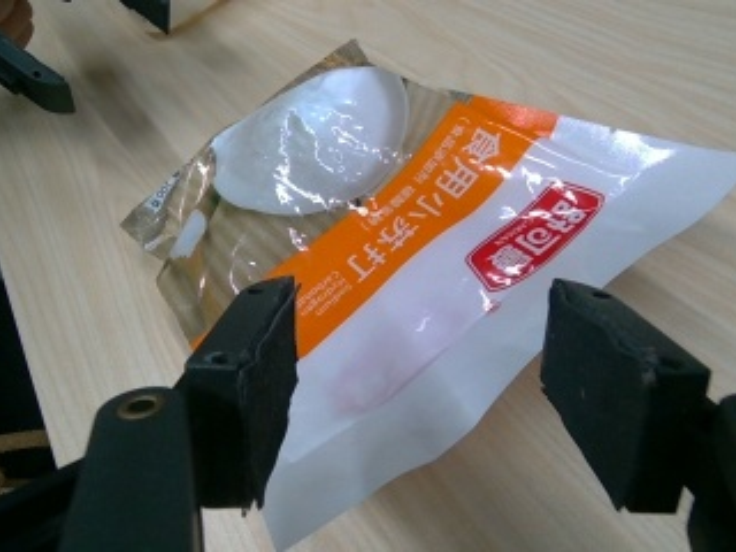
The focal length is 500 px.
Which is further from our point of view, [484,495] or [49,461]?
[49,461]

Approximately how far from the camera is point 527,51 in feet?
0.823

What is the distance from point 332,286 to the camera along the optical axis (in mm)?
172

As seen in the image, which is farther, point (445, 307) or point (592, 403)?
point (445, 307)

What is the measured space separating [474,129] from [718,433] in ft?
0.451

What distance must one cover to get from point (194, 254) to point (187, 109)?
0.466ft

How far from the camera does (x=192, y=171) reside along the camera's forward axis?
0.731 feet

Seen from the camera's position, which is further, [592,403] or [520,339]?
[520,339]

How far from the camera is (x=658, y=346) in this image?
72 millimetres

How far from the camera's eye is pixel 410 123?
197 mm

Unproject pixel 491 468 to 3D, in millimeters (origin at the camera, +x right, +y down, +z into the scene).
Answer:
(37, 57, 149)

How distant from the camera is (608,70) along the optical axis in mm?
230

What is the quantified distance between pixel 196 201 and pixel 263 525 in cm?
13.1

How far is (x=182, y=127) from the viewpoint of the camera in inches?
11.33

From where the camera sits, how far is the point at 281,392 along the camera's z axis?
88 mm

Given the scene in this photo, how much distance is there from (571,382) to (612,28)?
0.228 metres

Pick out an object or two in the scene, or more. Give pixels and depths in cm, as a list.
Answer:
- bag (426,286): 15.5 cm

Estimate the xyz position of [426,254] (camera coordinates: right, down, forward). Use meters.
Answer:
(0.019, -0.007, 0.164)
